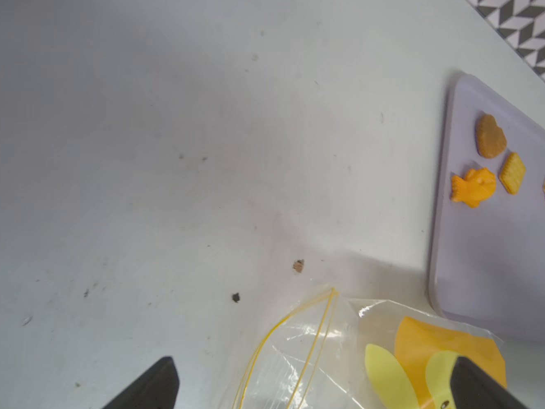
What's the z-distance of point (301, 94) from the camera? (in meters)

I'd say 0.248 m.

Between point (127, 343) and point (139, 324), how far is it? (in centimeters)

Somewhere around 1.1 cm.

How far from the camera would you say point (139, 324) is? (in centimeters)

Close to 18.5 cm.

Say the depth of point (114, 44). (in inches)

Point (114, 44) sits about 7.7 in away.

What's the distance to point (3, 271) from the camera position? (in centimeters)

Its depth is about 16.5 cm.

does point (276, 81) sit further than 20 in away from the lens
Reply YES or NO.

NO

